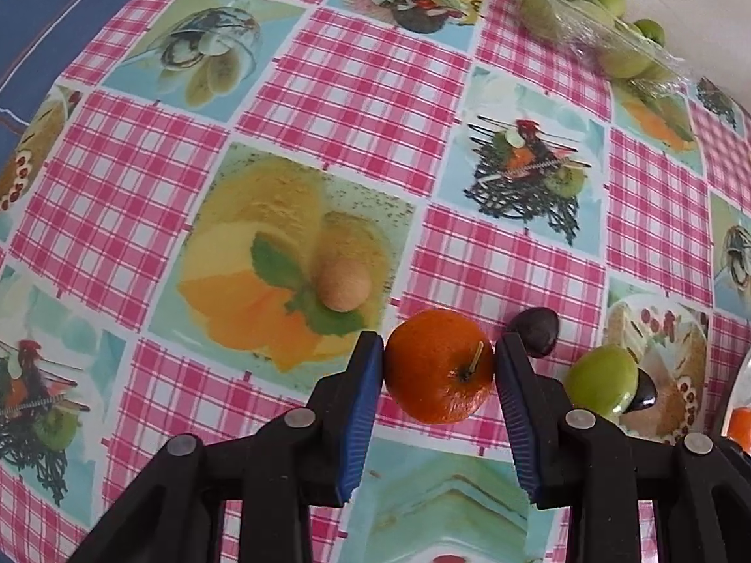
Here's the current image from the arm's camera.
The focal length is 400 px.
Seen from the camera, does reaching the small tan round fruit near (342, 285) from its right put the hand between the green fruit near (603, 380) and the small tan round fruit near (342, 285)?
=> Yes.
To make the green fruit near (603, 380)'s bounding box enclose the small tan round fruit near (342, 285) as well, do you extend it on the right or left side?
=> Left.
